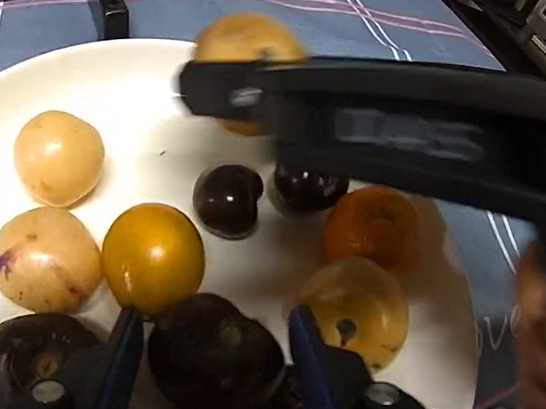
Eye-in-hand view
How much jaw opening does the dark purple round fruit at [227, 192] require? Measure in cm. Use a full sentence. Edge to edge, the dark purple round fruit at [227, 192] spans 2.7 centimetres.
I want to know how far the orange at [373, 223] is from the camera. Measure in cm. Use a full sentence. Relative to the camera, the orange at [373, 223] sits at a depth of 16.0 centimetres.
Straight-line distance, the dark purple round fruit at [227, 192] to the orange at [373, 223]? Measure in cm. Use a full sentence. The real-world distance between the dark purple round fruit at [227, 192] and the orange at [373, 223] is approximately 6.2 centimetres.
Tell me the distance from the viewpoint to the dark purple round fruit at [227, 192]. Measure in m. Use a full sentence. In camera coordinates, the dark purple round fruit at [227, 192] has a depth of 0.170 metres.
